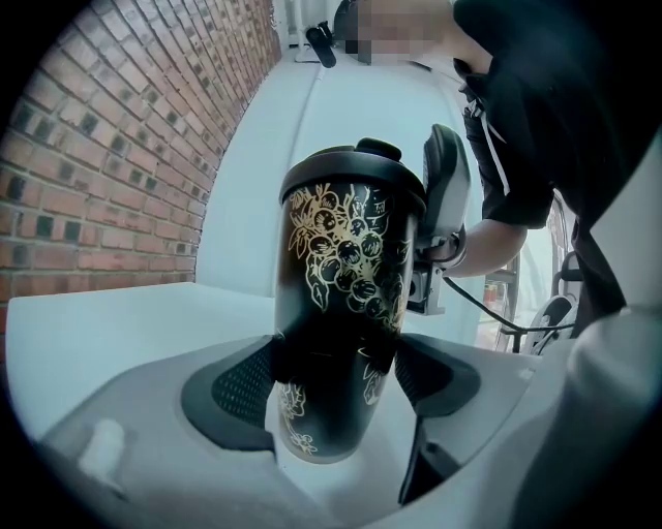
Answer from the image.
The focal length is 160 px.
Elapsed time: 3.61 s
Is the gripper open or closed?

It's partly open, with its jaws on either side of the tumbler.

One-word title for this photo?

Tumbler

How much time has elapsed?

3.61 seconds

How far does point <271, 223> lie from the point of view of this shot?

Approximately 23.3 in

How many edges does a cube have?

12 edges

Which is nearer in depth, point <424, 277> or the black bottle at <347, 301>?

The black bottle at <347, 301>

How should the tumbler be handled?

Grip it firmly around the body and keep it upright in case there's liquid inside.

